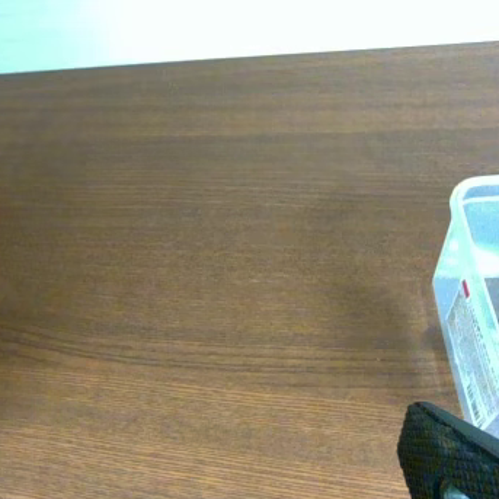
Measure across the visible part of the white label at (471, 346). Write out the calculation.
Physical size ≈ 7.7 cm
Opposite edges: (457, 294), (492, 419)
Apparent size = √((492 - 457)² + (419 - 294)²) = 130 px
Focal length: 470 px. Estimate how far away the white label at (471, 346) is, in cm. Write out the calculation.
Depth = focal length · physical size / apparent size = 470 · 7.7 / 130 = 27.8 cm
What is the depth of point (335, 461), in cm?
30.9
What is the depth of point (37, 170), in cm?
53.2
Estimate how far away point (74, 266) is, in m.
0.441
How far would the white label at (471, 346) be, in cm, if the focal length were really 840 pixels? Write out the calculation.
Depth = focal length · physical size / apparent size = 840 · 7.7 / 130 = 49.8 cm
